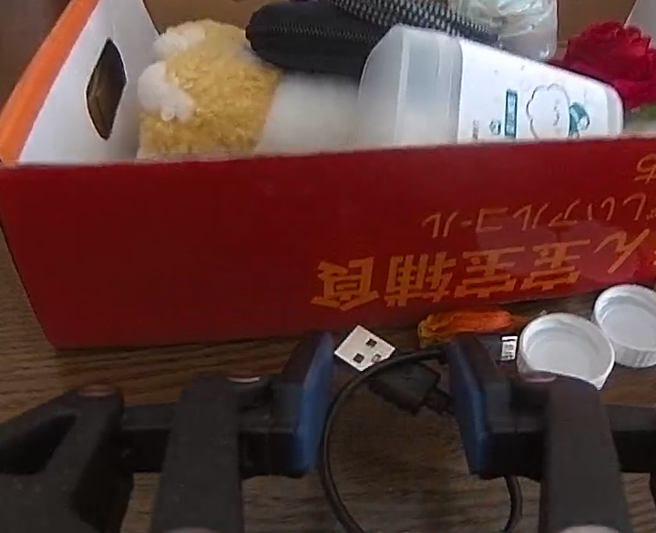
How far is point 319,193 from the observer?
0.572 ft

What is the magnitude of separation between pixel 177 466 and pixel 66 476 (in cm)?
1.4

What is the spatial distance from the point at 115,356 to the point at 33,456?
124 millimetres

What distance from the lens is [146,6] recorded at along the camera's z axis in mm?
356

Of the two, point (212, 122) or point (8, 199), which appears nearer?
point (8, 199)

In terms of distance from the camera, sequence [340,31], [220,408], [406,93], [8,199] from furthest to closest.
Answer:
[340,31] > [406,93] > [8,199] > [220,408]

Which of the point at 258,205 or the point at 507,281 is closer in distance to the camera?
the point at 258,205

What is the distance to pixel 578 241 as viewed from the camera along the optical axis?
0.655 feet

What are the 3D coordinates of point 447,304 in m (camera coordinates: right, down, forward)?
(0.037, 0.012, 0.212)

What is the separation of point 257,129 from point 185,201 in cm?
6.7

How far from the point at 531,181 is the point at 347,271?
0.190 feet

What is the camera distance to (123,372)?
20.6cm

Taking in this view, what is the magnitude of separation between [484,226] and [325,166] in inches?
2.04

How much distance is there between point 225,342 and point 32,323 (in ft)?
0.230

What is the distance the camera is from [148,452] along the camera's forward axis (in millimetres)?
101

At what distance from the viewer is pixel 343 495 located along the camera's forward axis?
0.175 meters

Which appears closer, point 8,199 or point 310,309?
point 8,199

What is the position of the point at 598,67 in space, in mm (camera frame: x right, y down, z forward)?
(113, -82, 261)

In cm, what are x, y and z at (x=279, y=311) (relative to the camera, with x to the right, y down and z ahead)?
(-1.5, 1.4, 20.5)

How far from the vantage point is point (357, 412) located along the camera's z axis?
195mm

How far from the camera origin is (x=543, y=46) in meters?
0.338

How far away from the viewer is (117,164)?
0.533ft

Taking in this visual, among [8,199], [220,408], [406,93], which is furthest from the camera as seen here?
[406,93]
